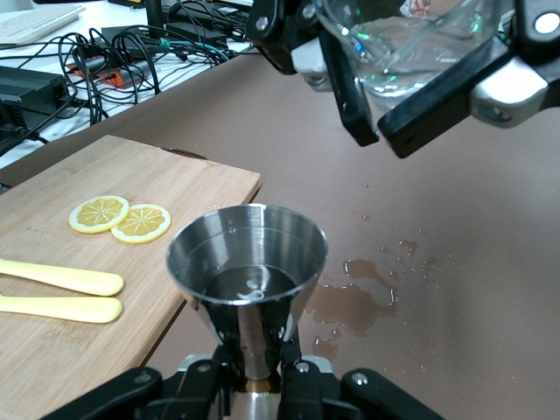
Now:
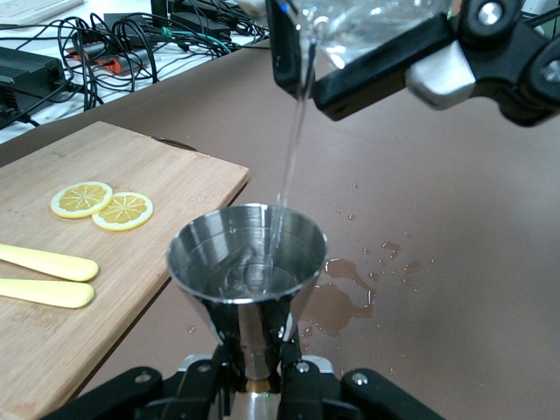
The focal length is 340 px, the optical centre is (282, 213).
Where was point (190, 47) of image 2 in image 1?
[188, 56]
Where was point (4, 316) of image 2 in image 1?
[36, 334]
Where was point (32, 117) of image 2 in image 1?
[41, 135]
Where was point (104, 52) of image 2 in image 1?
[105, 66]
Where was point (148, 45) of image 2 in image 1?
[148, 57]
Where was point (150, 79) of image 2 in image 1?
[152, 90]
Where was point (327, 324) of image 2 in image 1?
[354, 325]
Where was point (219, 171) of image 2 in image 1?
[231, 178]
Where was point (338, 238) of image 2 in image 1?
[354, 238]
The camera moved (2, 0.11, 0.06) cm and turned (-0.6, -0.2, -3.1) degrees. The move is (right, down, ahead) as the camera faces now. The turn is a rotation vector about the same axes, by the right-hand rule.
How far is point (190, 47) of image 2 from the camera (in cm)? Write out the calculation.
Same point in image 1: (188, 56)
Lens distortion: small
With the camera's turn undone = (188, 56) rotated by (0.6, 0.2, 3.1) degrees = (198, 47)
Disparity in x = 198 - 190 = 8 px, too small to triangulate
Depth by eye: about 89.1 cm
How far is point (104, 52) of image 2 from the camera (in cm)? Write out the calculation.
Same point in image 1: (105, 66)
Lens distortion: small
With the camera's turn undone = (105, 66) rotated by (0.6, 0.2, 3.1) degrees = (114, 53)
Disparity in x = 114 - 104 = 10 px
Pixels from centre = 114 - 282 = -168 px
Depth = (focal length * move right - pixels from centre * move ahead) / disparity = (340 * 2 - (-168) * 0.06) / 10 = (680 - (-10.08)) / 10 = 690.08 / 10 = 69.0 cm
